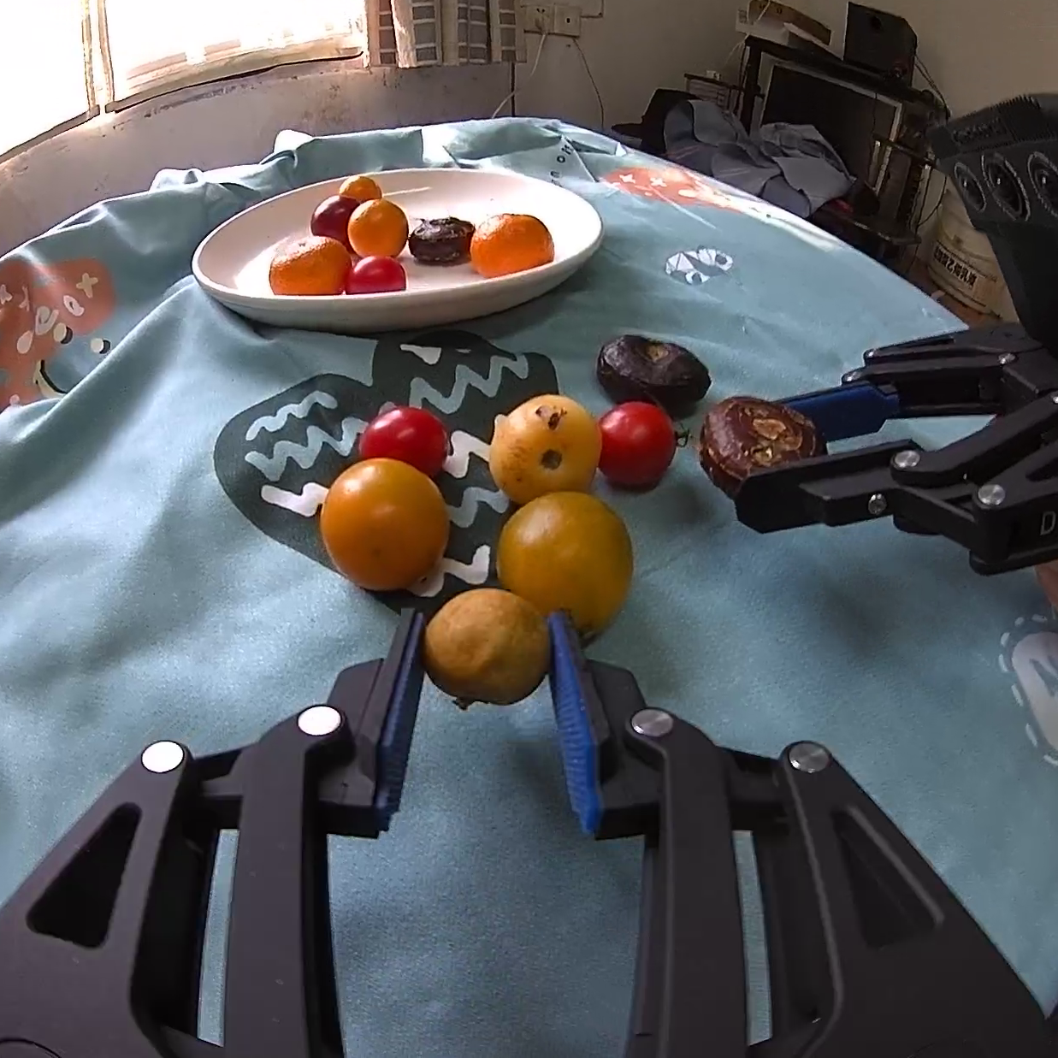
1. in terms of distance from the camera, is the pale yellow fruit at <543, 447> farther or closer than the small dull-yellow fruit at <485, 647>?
farther
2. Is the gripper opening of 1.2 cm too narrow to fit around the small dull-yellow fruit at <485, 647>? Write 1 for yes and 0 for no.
1
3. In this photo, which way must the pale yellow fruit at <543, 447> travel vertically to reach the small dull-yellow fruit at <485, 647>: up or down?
down
